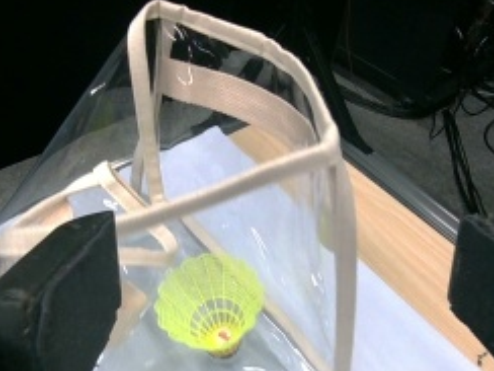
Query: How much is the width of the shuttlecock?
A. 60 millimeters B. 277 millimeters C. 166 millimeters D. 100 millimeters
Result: A
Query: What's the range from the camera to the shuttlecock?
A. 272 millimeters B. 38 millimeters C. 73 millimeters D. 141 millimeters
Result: A
